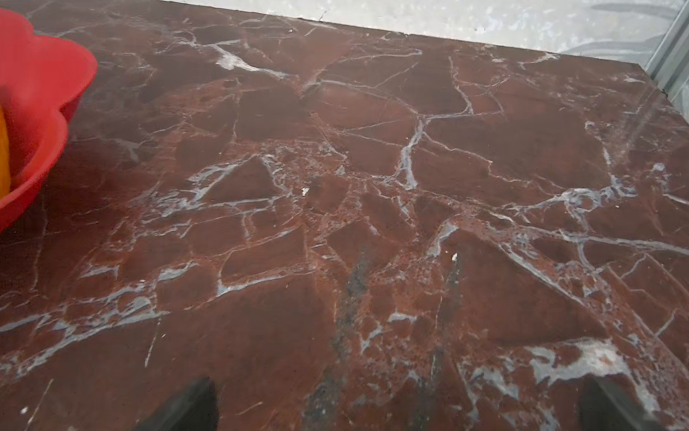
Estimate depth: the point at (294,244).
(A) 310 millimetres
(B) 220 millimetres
(B) 220 millimetres
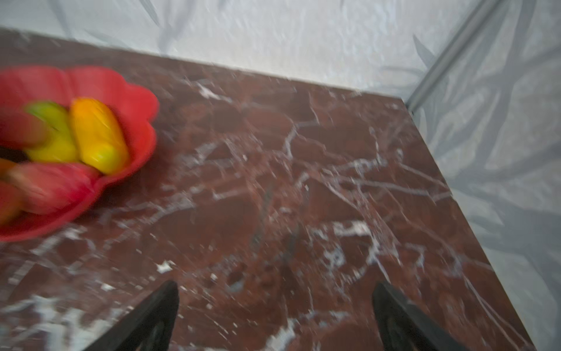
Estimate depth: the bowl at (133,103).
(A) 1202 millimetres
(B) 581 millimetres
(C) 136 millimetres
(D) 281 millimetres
(D) 281 millimetres
